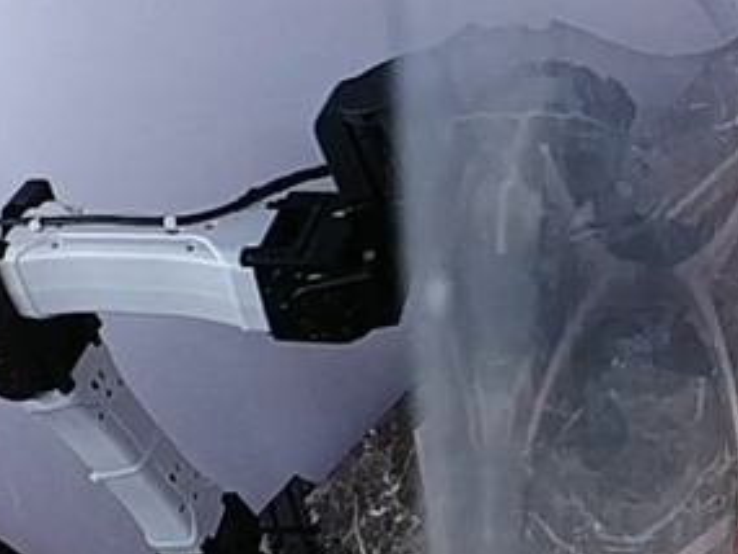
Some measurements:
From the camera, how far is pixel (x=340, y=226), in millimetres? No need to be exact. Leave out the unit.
463
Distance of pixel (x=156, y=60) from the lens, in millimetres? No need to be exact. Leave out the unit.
839
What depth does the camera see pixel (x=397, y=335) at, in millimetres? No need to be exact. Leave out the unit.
945
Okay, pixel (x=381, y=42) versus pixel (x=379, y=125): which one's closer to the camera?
pixel (x=379, y=125)
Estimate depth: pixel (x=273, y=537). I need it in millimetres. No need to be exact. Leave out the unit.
910
